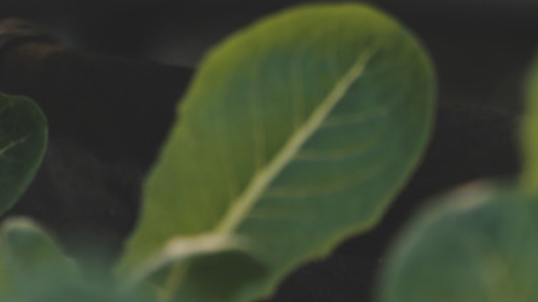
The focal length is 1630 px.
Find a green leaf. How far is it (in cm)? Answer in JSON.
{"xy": [285, 145], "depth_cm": 47.5}
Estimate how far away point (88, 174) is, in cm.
63.8
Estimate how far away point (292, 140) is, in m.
0.47
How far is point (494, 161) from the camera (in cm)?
58.8
